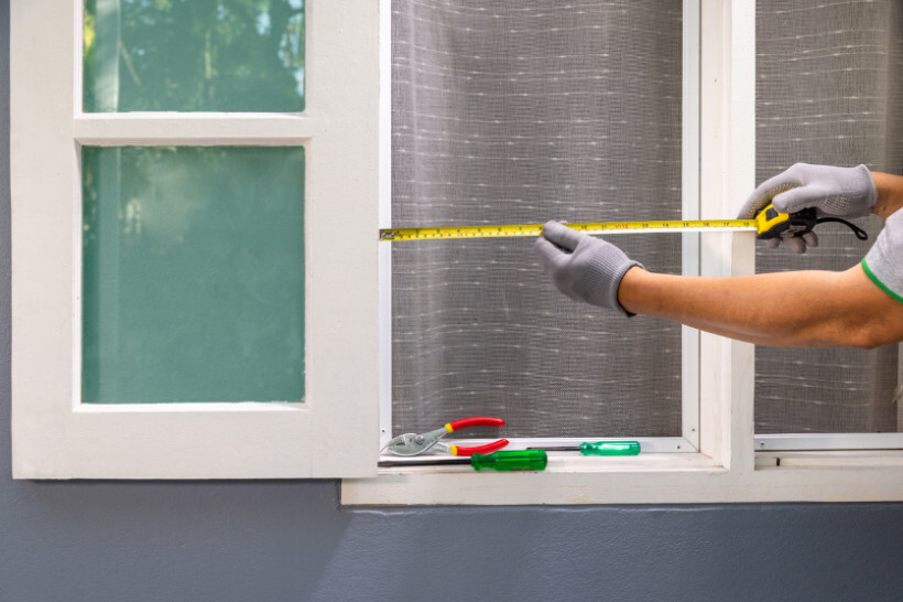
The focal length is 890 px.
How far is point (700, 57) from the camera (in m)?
1.22
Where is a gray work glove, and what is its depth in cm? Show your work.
Location: (814, 194)
Edges: (740, 211), (873, 185)
Apparent size = √((873 − 740)² + (211 − 185)²) = 136 px
Physical size ≈ 16.5 cm
Distance from the camera = focal length × physical size / apparent size = 890 × 16.5 / 136 = 108.0 cm
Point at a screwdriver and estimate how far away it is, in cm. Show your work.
Location: (485, 461)
Edges: (379, 463), (546, 459)
Apparent size = √((546 − 379)² + (463 − 459)²) = 167 px
Physical size ≈ 21.3 cm
Distance from the camera = focal length × physical size / apparent size = 890 × 21.3 / 167 = 113.5 cm
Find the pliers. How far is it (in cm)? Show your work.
Location: (434, 437)
Edges: (384, 448), (507, 439)
Apparent size = √((507 − 384)² + (448 − 439)²) = 123 px
Physical size ≈ 16.3 cm
Distance from the camera = focal length × physical size / apparent size = 890 × 16.3 / 123 = 117.9 cm
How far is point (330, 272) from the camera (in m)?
1.09
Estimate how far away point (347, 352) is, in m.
1.10
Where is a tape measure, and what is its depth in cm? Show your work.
Location: (757, 225)
Edges: (380, 235), (859, 228)
Apparent size = √((859 − 380)² + (235 − 228)²) = 479 px
Physical size ≈ 59.5 cm
Distance from the camera = focal length × physical size / apparent size = 890 × 59.5 / 479 = 110.6 cm
